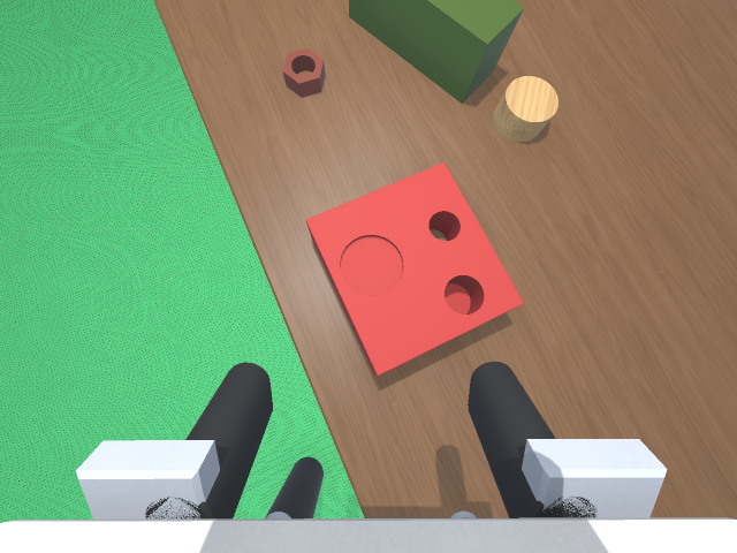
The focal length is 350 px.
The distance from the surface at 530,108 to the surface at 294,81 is 19.9 cm.
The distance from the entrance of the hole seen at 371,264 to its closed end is 0.4 cm.
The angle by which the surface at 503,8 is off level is 0°.
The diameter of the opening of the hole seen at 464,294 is 2.8 cm.
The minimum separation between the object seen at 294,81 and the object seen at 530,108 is 15.6 cm.
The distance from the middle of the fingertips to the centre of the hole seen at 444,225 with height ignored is 11.9 cm.
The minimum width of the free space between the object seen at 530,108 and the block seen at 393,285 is 8.2 cm.
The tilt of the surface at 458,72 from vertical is 0°.
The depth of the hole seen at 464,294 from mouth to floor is 2.9 cm.
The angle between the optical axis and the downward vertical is 13°.
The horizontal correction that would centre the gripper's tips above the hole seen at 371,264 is 7.4 cm.
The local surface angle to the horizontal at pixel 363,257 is 0°.
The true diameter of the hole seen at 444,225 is 2.3 cm.
